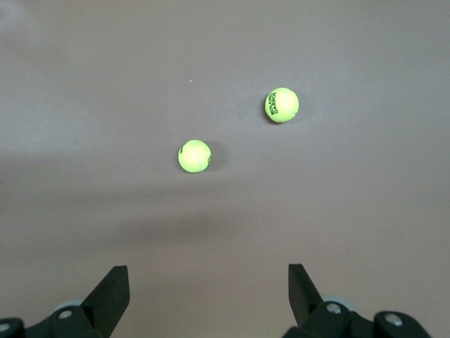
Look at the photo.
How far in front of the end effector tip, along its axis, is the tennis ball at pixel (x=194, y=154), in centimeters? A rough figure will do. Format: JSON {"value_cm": 39}
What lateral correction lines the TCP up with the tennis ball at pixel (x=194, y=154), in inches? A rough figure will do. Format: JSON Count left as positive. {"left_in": 2}
